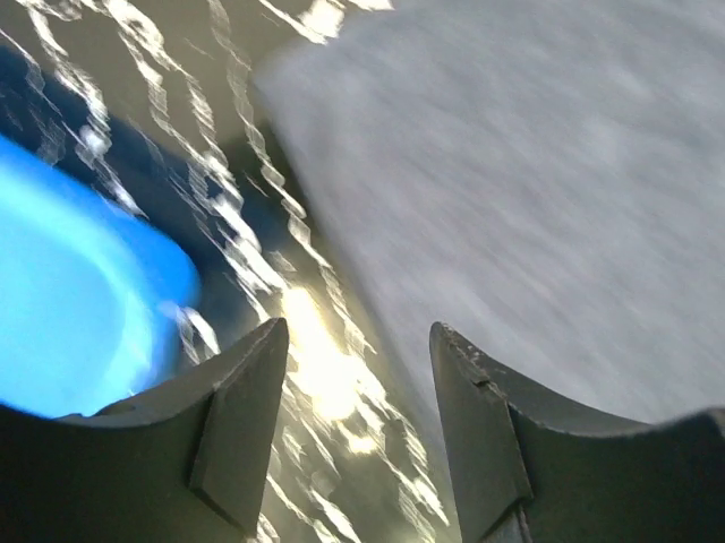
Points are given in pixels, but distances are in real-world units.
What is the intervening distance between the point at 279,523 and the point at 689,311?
32.1cm

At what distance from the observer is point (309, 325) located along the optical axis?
0.297 meters

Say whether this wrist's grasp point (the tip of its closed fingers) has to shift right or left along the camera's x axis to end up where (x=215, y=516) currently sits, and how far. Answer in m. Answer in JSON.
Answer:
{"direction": "left", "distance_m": 0.025}

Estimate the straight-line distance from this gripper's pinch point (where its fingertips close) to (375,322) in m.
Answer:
0.147

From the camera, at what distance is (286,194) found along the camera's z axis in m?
0.283

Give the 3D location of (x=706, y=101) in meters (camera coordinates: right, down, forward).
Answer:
(0.207, -0.106, 0.265)

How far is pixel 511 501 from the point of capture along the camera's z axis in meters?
0.067

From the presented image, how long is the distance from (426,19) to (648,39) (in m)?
0.133

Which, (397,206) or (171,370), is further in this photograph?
(171,370)

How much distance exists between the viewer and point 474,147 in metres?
0.274

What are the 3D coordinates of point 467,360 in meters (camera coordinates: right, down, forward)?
(0.025, 0.020, 0.106)

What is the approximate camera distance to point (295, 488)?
318 mm

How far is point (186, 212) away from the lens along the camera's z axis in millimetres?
287

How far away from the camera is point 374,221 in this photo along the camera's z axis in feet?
0.932

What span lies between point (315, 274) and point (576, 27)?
218 millimetres

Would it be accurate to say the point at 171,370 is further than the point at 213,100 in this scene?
Yes

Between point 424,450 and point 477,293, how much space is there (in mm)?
118

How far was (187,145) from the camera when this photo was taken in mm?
280

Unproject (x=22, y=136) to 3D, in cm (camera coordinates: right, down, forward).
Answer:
(-22.1, -9.0, 28.3)

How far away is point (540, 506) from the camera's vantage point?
62 millimetres

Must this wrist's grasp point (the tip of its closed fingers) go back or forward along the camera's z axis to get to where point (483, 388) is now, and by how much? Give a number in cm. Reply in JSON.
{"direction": "back", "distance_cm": 6.1}

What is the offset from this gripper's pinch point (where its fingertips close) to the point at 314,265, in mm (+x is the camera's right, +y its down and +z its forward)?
(-31, -26, 141)

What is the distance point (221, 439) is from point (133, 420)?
0.91 inches

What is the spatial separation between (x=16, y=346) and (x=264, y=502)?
0.197 meters

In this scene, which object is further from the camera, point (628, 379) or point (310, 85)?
point (628, 379)
